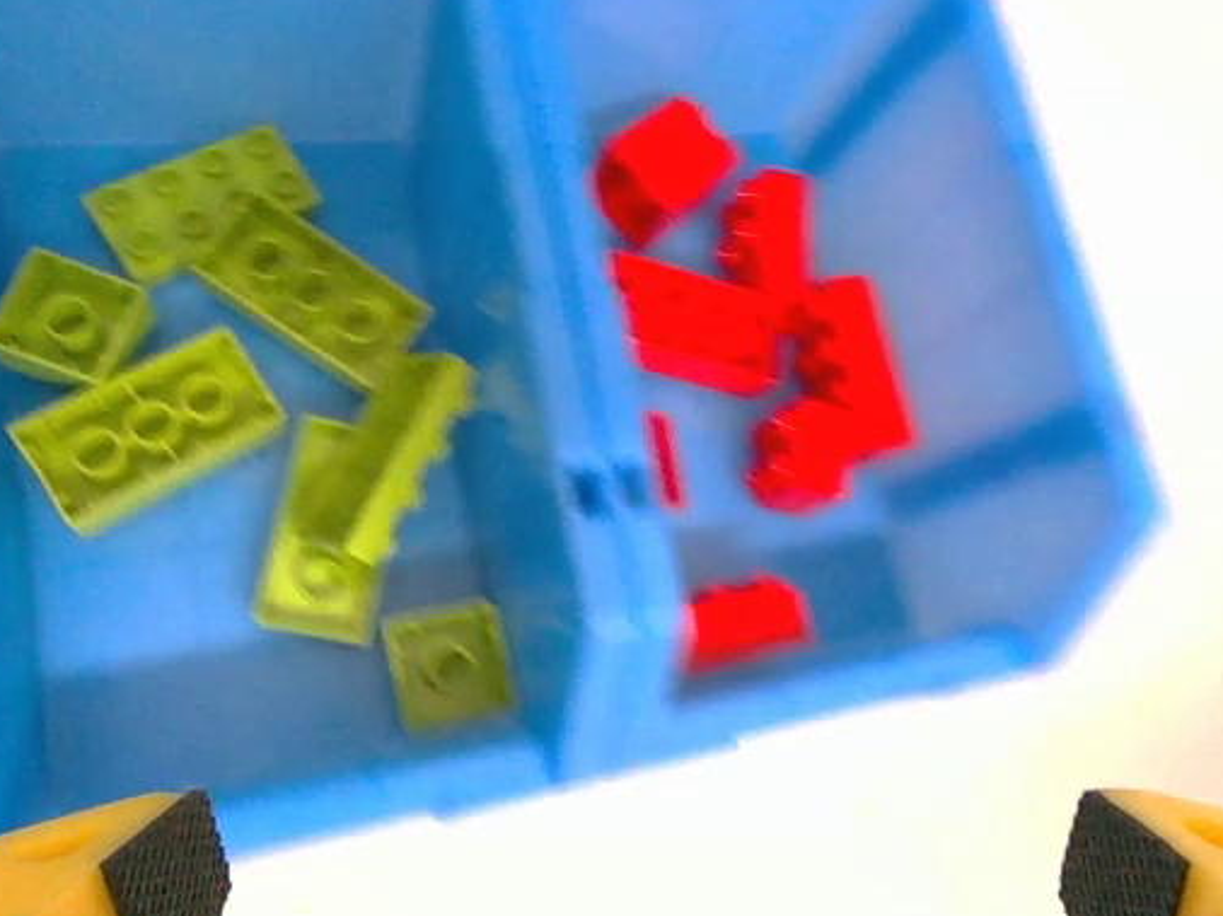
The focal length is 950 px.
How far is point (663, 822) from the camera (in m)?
0.305
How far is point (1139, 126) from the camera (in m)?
0.453
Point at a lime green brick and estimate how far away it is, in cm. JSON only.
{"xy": [107, 450], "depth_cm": 26.3}
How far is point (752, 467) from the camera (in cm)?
33.5
